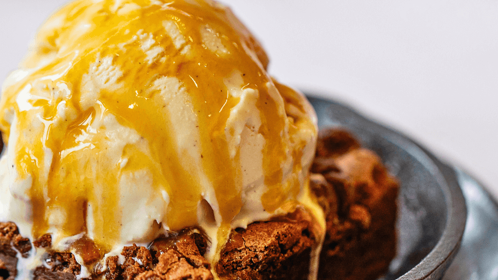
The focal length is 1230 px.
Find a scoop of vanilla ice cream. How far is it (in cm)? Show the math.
Position in the image: (145, 124)
Edges: (4, 136), (313, 112)
Size in pixels = √((313 − 4)² + (136 − 112)²) = 310 px
Actual size ≈ 6.6 cm
Depth = focal length × actual size / size in pixels = 1230 × 6.6 / 310 = 26.2 cm
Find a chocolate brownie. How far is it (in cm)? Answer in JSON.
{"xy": [183, 261], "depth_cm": 25.4}
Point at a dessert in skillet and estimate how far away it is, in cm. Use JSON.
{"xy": [161, 180], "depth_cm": 25.8}
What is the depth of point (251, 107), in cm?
26.0
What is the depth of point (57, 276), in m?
0.27
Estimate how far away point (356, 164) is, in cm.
29.5
